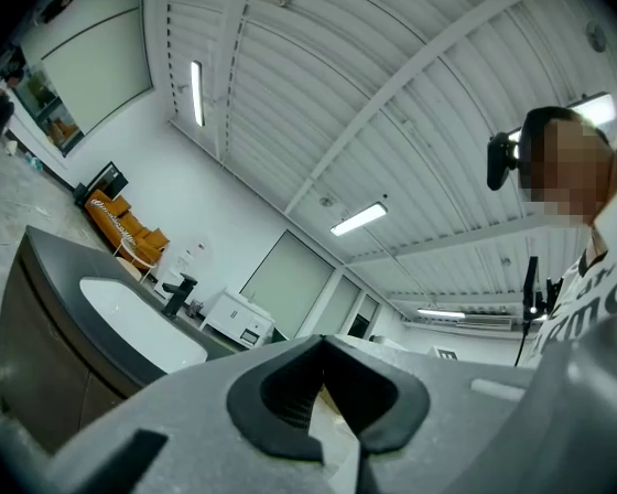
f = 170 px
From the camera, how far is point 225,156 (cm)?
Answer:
Roughly 336.6 cm.
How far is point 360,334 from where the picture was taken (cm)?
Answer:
Roughly 428.7 cm.
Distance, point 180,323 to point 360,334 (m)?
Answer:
That's roughly 4.776 m.
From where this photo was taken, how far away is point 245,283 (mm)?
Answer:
3322 mm.
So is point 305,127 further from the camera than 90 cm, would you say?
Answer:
yes
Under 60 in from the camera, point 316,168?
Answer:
no
